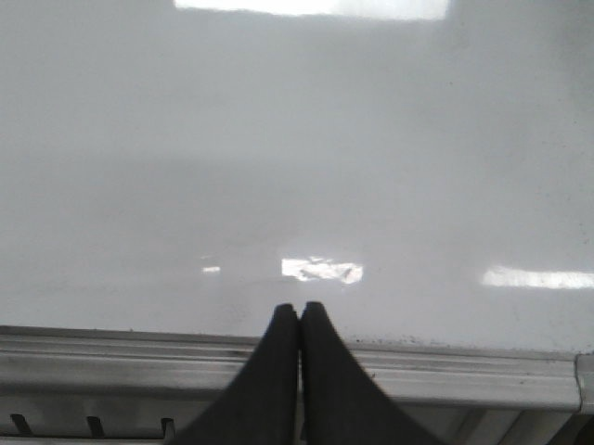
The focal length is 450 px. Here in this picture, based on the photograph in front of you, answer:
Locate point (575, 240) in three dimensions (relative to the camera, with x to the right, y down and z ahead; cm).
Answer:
(11.7, 1.2, 19.4)

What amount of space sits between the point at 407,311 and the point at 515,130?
0.10 metres

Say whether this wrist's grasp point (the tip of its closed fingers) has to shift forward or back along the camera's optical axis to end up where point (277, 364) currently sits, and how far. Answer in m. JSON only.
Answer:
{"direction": "back", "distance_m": 0.034}

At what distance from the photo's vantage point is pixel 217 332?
0.561 feet

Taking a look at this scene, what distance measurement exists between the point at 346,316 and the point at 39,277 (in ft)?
0.38

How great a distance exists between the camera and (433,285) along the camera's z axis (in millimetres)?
184

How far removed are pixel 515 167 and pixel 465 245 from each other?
0.04m

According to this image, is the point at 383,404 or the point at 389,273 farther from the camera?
the point at 389,273

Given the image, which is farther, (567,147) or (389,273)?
(567,147)

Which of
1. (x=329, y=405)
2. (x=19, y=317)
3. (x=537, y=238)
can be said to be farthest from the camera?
(x=537, y=238)

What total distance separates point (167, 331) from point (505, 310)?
0.13 metres

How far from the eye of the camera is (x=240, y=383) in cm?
7.8

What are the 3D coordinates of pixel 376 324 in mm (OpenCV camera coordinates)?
(29, 43, 175)

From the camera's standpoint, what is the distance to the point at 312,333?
94mm

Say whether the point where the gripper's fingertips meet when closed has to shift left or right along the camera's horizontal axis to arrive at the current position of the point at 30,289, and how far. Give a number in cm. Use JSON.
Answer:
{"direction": "left", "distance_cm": 10.2}

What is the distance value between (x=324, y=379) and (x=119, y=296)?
121mm

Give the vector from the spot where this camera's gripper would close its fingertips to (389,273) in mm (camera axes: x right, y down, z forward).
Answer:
(35, -7, 66)

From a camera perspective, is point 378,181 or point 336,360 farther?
point 378,181

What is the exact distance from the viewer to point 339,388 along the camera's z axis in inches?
2.95

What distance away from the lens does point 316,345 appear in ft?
0.29

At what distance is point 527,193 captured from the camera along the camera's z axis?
7.80 inches

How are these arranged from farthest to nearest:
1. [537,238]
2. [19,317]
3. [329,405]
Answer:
[537,238], [19,317], [329,405]

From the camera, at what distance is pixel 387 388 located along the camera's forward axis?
13.9 cm

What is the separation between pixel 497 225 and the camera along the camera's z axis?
19.3cm

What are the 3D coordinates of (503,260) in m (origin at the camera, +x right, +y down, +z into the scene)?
(0.084, 0.020, 0.189)

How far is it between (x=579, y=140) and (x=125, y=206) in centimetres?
19.8

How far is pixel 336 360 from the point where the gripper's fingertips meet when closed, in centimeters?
3.4
